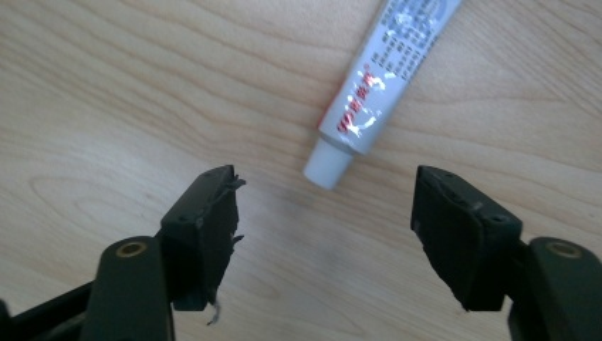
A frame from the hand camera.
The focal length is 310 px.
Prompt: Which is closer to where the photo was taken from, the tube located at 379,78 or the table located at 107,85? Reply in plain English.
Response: The tube, by the look of it.

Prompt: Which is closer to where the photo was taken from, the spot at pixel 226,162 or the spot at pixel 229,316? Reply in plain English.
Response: The spot at pixel 226,162, by the look of it.

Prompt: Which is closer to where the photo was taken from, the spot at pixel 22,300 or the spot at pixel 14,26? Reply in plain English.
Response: The spot at pixel 14,26, by the look of it.

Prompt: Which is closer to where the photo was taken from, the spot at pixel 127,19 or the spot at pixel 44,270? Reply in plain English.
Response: The spot at pixel 127,19, by the look of it.

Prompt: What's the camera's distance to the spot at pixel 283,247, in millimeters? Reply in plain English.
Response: I'd say 142 mm.

